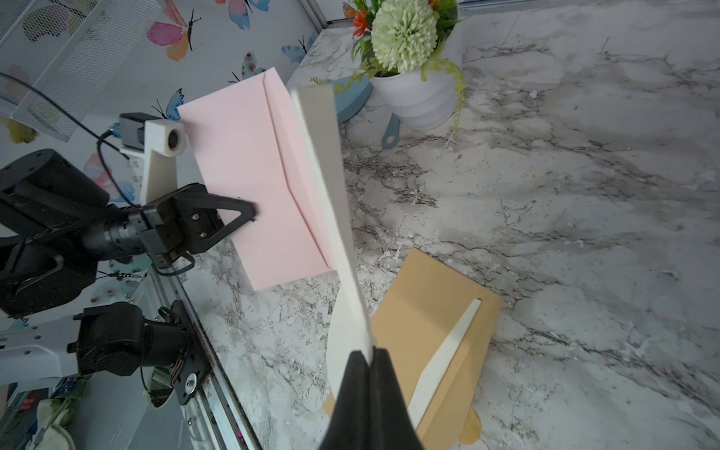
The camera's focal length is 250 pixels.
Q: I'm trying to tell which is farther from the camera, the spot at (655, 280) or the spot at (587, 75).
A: spot at (587, 75)
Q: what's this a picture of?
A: a robot's gripper holds a white sheet of something over a marble-patterned tabletop, with another robot arm holding something pink, a tan folder-like item and a potted plant nearby.
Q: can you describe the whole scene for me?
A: a white and grey marble-patterned surface fills most of the view, with a tan folder-like item on it and a white pot of flowers at the top. on the left, a black and white robot arm holds a pink folded item, while dark gripper fingers at the bottom pinch something thin and white. colourful butterfly decorations cover the pale surface behind the arm.
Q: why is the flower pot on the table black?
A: it's not black, the flower pot is white.
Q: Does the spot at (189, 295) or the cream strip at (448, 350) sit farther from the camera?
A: spot at (189, 295)
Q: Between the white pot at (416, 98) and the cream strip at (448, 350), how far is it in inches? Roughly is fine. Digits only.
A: 11
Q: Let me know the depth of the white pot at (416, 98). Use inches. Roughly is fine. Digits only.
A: 13
